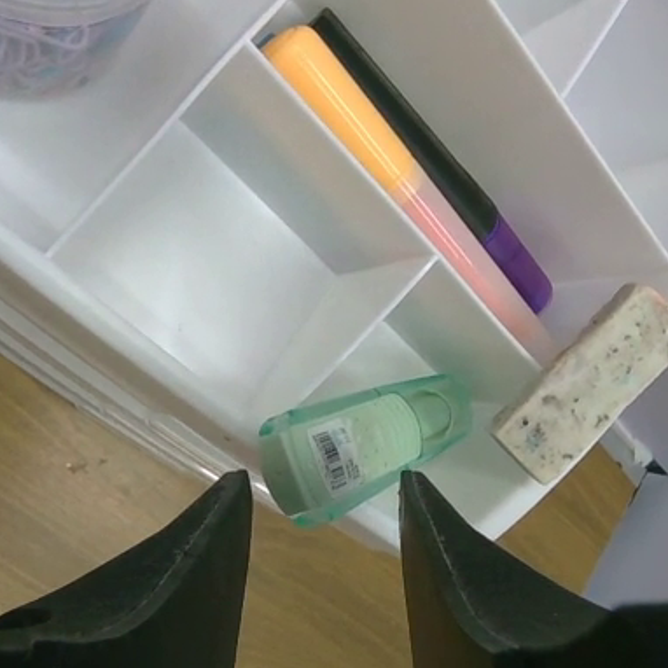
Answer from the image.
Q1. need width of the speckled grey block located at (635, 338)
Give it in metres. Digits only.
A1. 0.021

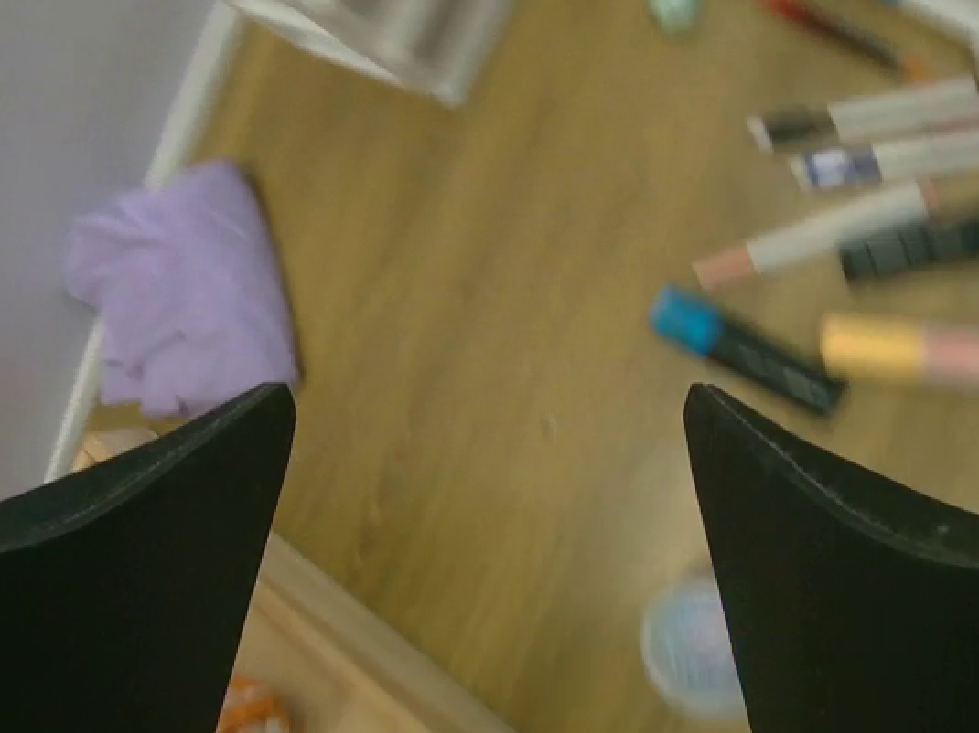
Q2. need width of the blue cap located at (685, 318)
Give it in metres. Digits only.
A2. 0.027

